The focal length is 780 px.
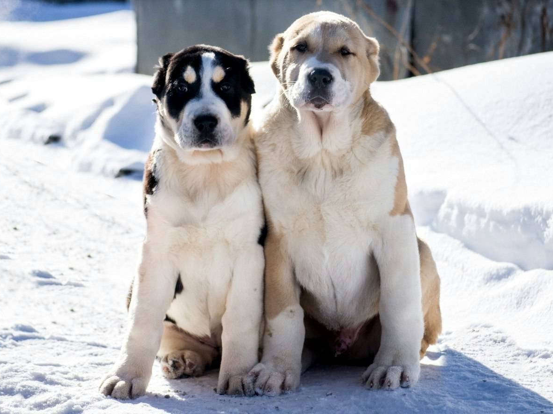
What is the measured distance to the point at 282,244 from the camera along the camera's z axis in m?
4.26

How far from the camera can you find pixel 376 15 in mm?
10849

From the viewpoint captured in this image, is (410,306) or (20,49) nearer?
(410,306)

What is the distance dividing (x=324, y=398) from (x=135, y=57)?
11860 millimetres

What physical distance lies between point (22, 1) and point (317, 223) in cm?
2319

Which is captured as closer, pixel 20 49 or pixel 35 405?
pixel 35 405

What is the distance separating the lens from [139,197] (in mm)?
7851

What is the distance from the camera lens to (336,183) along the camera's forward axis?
422 cm

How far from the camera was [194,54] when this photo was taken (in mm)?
4316

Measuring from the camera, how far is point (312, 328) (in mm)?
4670

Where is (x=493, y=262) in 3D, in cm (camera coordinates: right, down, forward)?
(160, 41, 577)

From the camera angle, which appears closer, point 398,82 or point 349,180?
point 349,180

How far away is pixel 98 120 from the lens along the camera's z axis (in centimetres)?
951

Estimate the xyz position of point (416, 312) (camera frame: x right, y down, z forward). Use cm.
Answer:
(76, 57, 421)

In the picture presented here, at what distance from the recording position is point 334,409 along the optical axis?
3792 millimetres

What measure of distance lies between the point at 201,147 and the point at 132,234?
3188mm

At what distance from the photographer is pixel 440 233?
20.6ft

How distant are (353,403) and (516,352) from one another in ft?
4.45

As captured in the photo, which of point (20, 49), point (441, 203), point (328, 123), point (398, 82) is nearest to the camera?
point (328, 123)

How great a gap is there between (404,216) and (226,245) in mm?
973

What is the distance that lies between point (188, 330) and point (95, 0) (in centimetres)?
2417

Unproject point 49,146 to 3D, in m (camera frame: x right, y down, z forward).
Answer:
(-2.71, -0.72, 9.25)

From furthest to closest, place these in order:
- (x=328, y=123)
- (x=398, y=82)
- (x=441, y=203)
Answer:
(x=398, y=82)
(x=441, y=203)
(x=328, y=123)
